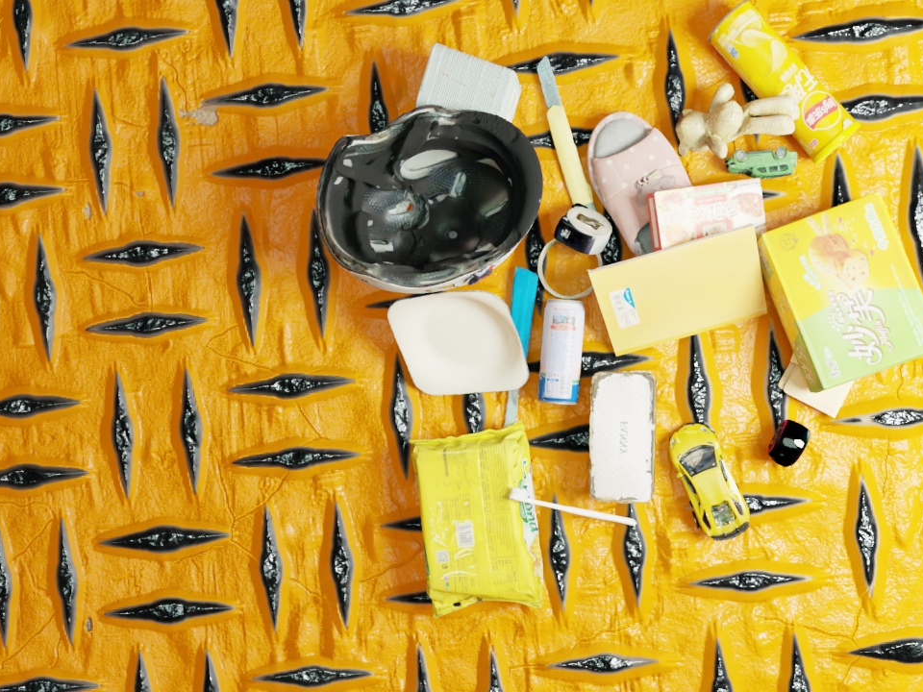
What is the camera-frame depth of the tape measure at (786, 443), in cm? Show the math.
Edge pixels: (796, 422), (780, 465)
Real size parallel to the image plane ≈ 5.9 cm
Size in the image = √((796 − 780)² + (465 − 422)²) = 46 px
Focal length ≈ 880 px
Distance = focal length × real size / size in the image = 880 × 5.9 / 46 = 112.9 cm
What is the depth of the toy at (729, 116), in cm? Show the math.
Edge pixels: (677, 151), (798, 106)
Real size parallel to the image plane ≈ 16.0 cm
Size in the image = √((798 − 677)² + (151 − 106)²) = 129 px
Distance = focal length × real size / size in the image = 880 × 16.0 / 129 = 109.1 cm
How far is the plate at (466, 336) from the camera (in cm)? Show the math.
Edge pixels: (396, 343), (521, 343)
Real size parallel to the image plane ≈ 16.2 cm
Size in the image = 521 − 396 = 125 px
Distance = focal length × real size / size in the image = 880 × 16.2 / 125 = 114.0 cm
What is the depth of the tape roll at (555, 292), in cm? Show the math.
Edge pixels: (546, 242), (588, 296)
Real size parallel to the image plane ≈ 8.9 cm
Size in the image = √((588 − 546)² + (296 − 242)²) = 68 px
Distance = focal length × real size / size in the image = 880 × 8.9 / 68 = 115.2 cm
